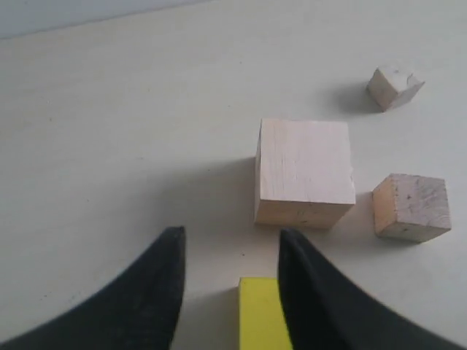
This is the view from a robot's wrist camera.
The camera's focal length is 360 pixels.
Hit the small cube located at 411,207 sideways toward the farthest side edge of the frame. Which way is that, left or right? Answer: left
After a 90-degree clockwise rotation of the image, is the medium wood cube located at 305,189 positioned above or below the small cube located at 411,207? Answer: above
